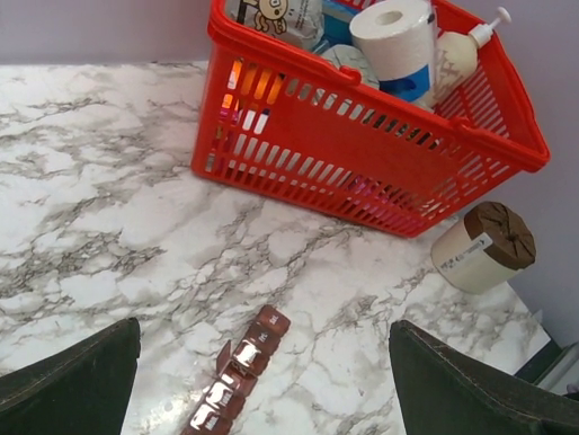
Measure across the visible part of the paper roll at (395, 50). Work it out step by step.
Actual size ≈ 10.3 cm
Edges: (361, 50), (434, 50)
Apparent size = 434 - 361 = 73 px
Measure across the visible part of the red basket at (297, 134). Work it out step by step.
Actual size ≈ 43.3 cm
Edges: (202, 102), (547, 150)
Apparent size = √((547 - 202)² + (150 - 102)²) = 348 px
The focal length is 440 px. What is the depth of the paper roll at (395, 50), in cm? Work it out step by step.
Depth = focal length · actual size / apparent size = 440 · 10.3 / 73 = 62.1 cm
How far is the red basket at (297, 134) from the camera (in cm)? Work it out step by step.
Depth = focal length · actual size / apparent size = 440 · 43.3 / 348 = 54.7 cm
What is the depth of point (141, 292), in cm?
50.3
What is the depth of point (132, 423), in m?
0.432
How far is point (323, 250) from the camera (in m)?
0.651
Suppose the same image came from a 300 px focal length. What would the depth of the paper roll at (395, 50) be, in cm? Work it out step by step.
Depth = focal length · actual size / apparent size = 300 · 10.3 / 73 = 42.3 cm
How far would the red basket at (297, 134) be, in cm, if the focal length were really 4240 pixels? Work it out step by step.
Depth = focal length · actual size / apparent size = 4240 · 43.3 / 348 = 527.6 cm
